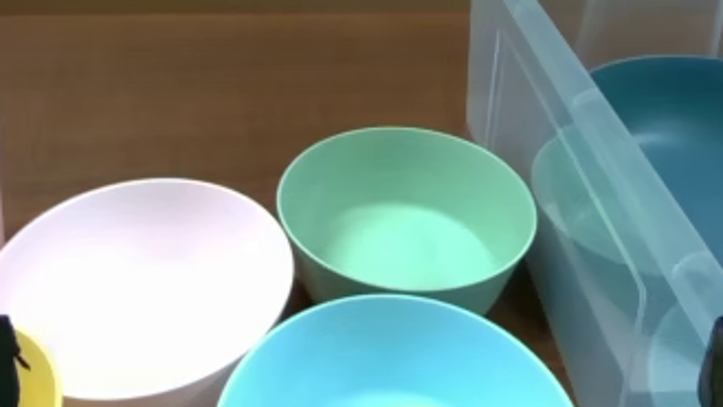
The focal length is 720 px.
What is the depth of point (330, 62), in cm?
54.4
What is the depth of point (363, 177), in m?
0.38
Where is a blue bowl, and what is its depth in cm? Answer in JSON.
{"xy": [390, 397], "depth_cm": 27.8}
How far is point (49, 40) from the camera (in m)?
0.55
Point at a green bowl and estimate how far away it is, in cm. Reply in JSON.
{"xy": [409, 218], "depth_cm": 38.2}
